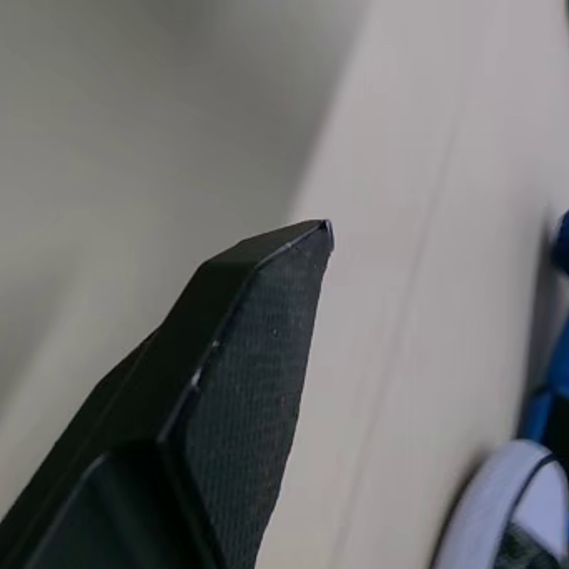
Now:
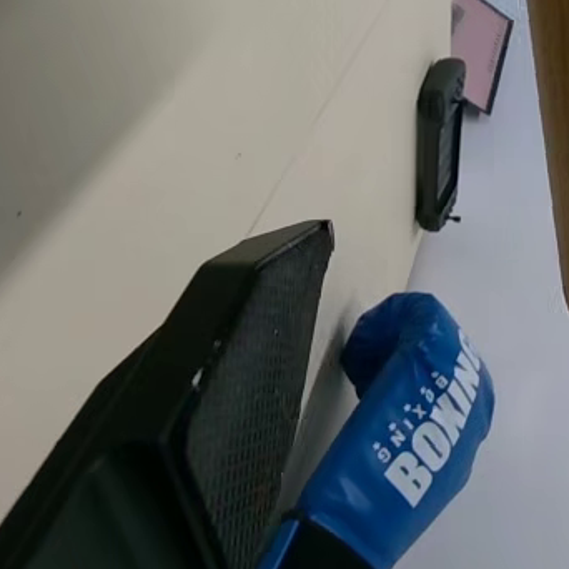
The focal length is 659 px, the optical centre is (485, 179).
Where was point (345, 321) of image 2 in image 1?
[549, 225]
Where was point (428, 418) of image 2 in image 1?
out of view
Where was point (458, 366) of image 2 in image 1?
out of view
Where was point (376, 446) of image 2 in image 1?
out of view
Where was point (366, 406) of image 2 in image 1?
out of view
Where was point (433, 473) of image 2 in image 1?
out of view
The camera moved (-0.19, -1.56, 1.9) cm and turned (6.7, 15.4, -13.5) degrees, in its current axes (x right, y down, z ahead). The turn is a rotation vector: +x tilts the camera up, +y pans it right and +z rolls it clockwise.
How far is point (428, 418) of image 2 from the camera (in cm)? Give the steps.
In image 1: out of view, so can't triangulate
Depth: about 41.8 cm
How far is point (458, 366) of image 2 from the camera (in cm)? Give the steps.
In image 1: out of view, so can't triangulate
Depth: about 44.7 cm
